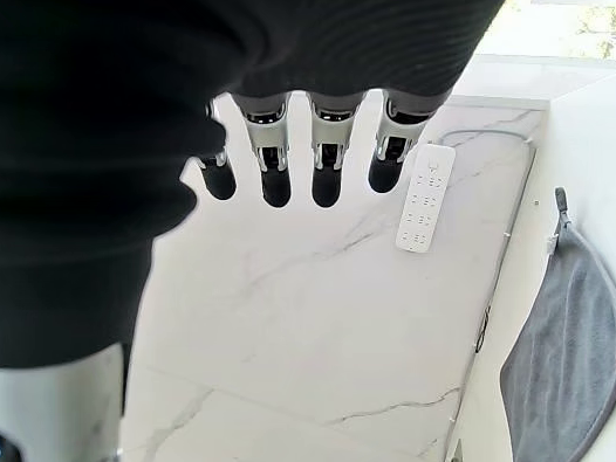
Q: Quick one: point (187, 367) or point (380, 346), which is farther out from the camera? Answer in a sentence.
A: Point (187, 367) is the farther one.
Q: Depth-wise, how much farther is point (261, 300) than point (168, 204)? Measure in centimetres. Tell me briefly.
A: Roughly 84.1 cm.
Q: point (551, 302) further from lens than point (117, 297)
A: Yes
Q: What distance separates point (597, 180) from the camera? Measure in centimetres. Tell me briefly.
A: Looks like 39.5 cm.
